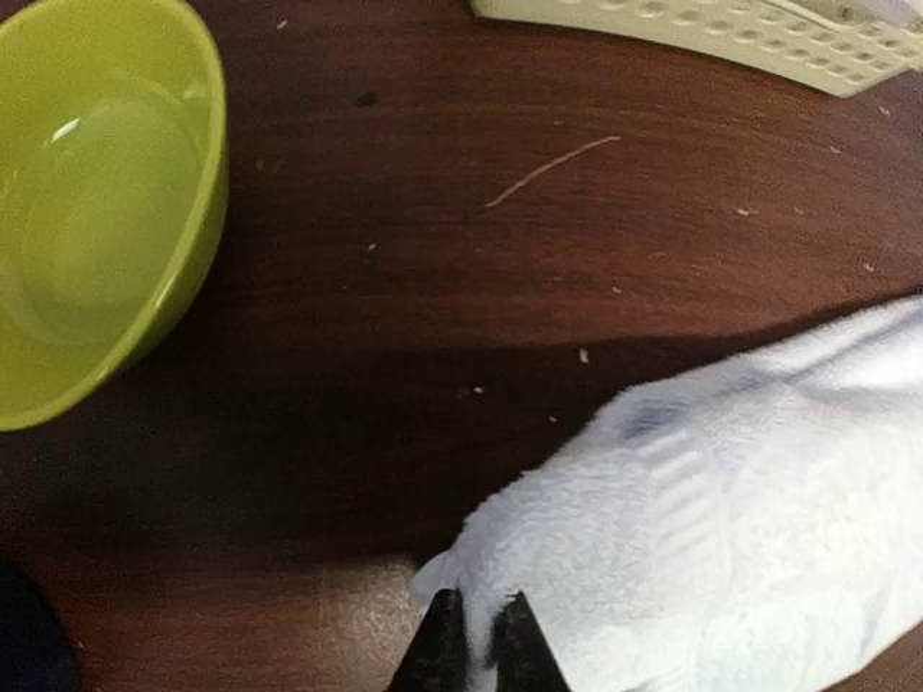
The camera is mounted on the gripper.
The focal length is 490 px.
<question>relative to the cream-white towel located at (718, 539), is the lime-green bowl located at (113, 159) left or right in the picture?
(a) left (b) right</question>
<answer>(a)</answer>
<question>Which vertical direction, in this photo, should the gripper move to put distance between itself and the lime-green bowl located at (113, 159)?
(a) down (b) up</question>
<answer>(a)</answer>
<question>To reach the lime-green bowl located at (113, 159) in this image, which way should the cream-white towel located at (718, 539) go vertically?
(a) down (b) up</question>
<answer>(b)</answer>
